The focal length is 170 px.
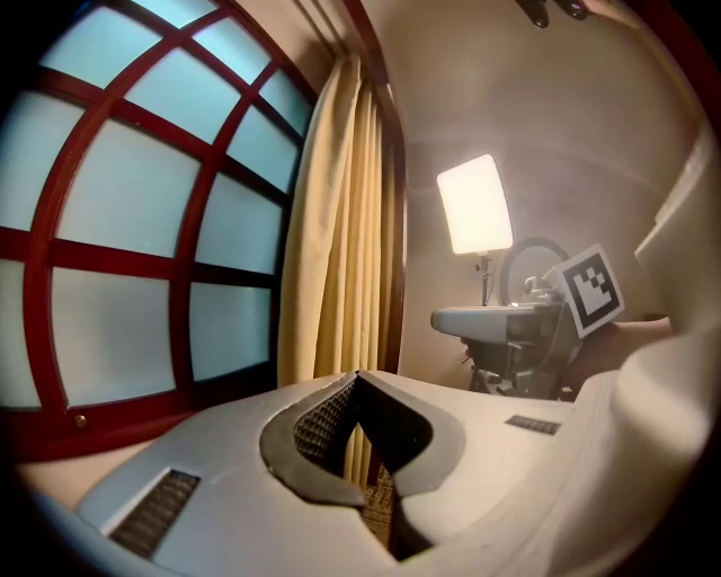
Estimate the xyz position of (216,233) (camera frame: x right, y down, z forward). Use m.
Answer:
(-0.311, -0.113, 0.309)

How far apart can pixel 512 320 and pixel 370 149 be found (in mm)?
758

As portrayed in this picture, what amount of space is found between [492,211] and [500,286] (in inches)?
31.33

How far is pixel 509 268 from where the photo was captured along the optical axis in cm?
104.4

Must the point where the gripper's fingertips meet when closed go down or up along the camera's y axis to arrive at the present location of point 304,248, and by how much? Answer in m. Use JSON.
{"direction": "up", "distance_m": 0.124}

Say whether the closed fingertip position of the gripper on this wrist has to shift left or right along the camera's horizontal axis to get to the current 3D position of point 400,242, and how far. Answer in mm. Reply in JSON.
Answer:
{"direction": "right", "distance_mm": 209}

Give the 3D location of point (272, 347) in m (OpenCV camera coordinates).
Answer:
(-0.257, 0.195, 0.471)

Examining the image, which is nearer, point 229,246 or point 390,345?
point 229,246

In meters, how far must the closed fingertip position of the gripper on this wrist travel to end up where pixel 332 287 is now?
0.30

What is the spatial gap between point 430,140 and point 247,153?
71.41 inches

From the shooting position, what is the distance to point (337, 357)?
0.39 metres

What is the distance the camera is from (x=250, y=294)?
40.4 cm

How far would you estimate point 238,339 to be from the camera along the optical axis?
368 mm

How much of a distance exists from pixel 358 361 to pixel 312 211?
0.45m

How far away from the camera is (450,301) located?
3.842ft

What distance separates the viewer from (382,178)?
832mm

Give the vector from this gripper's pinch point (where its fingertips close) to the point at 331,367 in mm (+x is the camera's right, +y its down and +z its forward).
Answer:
(-67, 153, 279)

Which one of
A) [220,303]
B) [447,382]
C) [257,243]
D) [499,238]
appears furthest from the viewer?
[447,382]

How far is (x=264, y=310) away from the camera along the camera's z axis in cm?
44.8

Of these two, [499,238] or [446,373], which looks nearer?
[499,238]

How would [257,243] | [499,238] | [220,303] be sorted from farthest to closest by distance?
1. [499,238]
2. [257,243]
3. [220,303]

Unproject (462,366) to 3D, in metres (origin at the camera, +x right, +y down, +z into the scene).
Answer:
(0.811, 0.631, 1.093)

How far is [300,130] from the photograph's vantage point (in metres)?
0.49

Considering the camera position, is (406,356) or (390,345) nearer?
(390,345)

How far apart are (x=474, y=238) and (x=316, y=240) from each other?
2.344 feet

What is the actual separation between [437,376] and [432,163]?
6.100 ft

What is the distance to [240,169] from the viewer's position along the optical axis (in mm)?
331
